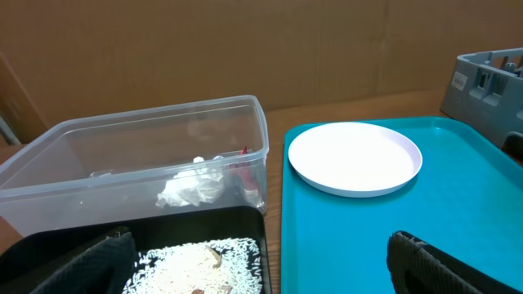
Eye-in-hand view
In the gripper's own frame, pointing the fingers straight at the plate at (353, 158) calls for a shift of 13.9 cm to the right and 12.1 cm down.
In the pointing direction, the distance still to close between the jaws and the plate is 28.7 cm.
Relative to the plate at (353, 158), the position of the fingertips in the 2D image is lower.
